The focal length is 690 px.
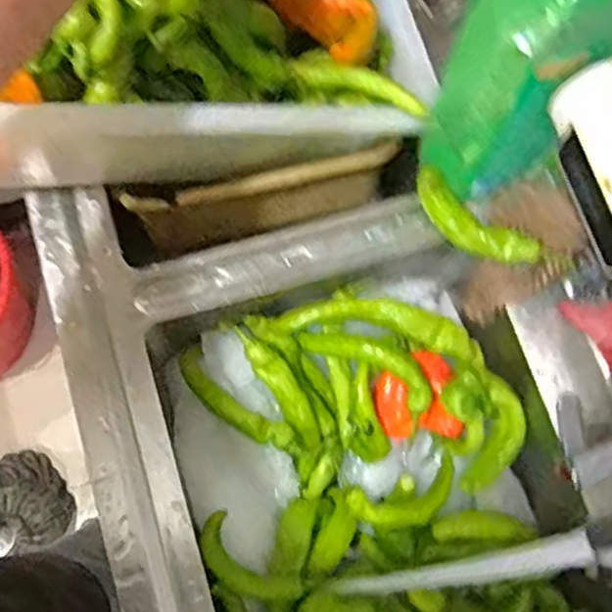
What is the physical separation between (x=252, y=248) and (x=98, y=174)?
156mm

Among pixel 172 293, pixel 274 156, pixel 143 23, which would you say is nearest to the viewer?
pixel 143 23

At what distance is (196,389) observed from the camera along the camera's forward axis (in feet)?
2.13

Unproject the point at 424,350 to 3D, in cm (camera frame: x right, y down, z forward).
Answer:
(10.7, 4.3, 66.6)

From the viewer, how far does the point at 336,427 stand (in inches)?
26.73

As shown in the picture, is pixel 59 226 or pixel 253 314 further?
pixel 253 314

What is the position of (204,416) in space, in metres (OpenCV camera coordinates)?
(-0.101, 0.109, 0.659)

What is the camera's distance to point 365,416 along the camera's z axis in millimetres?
667

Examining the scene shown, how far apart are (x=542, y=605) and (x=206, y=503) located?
307mm

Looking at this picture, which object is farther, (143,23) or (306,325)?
(306,325)

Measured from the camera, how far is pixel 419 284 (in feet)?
2.33

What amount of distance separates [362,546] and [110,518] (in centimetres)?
27.2

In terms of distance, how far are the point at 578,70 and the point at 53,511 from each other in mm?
1080

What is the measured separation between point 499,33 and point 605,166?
0.12 metres

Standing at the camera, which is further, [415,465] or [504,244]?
[415,465]

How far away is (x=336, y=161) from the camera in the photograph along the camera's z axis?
2.206ft

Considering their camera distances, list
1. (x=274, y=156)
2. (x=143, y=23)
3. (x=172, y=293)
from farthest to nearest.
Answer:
1. (x=274, y=156)
2. (x=172, y=293)
3. (x=143, y=23)

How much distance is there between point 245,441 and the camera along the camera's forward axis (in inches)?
25.85

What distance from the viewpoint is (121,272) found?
59.7cm

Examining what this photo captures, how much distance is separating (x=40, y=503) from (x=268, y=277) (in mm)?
812

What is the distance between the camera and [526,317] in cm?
62.9

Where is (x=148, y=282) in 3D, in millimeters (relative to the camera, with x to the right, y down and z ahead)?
(-141, -20, 598)

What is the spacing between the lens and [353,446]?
0.68m
